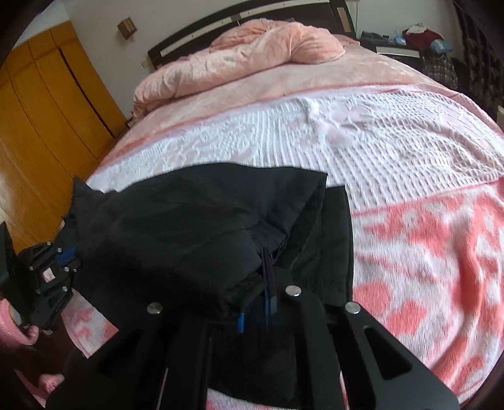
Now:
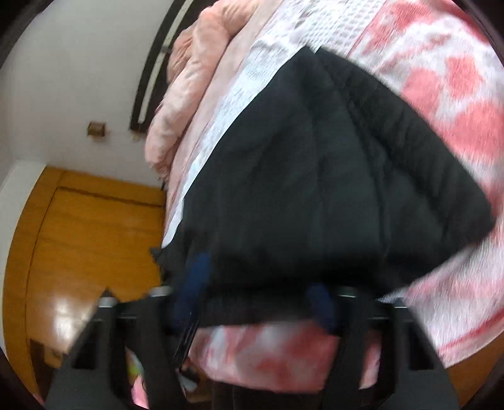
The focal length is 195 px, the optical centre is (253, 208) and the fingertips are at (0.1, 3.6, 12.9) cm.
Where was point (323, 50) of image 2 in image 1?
[343, 187]
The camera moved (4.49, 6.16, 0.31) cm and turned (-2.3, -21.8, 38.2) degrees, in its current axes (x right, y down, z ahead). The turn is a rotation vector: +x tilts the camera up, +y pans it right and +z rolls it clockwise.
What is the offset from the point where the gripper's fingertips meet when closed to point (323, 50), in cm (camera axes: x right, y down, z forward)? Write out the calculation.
In image 1: (343, 187)
Lens distortion: too large to triangulate
Depth ≈ 13.7 cm
Right of the camera ≈ 7.0 cm
Down from the camera ≈ -15.8 cm
From the fingertips = (right, down, depth) - fingertips = (7.0, -15.8, 13.7) - (0.1, 3.6, 12.9) = (6.9, -19.4, 0.8) cm
Is that point where the fingertips would close? no
